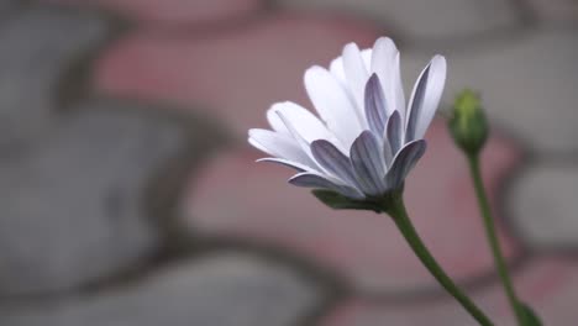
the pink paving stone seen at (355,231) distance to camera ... 99 cm
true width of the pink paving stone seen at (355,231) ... 12 cm
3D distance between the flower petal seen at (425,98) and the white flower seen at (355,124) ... 2 cm
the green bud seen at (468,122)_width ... 1 cm
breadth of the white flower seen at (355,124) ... 4 cm
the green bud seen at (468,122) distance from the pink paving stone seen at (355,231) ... 57 cm
